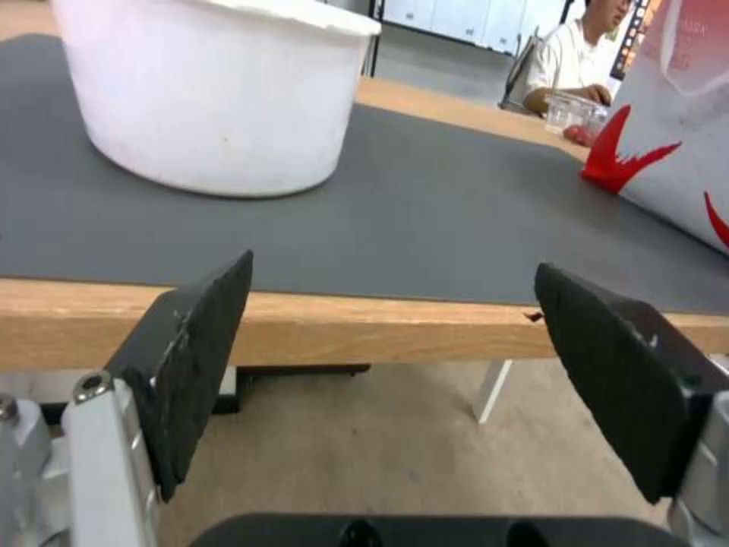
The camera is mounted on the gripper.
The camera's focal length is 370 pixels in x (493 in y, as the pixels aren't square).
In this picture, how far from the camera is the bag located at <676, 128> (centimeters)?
roughly 40 cm
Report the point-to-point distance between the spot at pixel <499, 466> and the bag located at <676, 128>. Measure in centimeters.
roughly 97 cm
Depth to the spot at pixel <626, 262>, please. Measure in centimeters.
roughly 33 cm
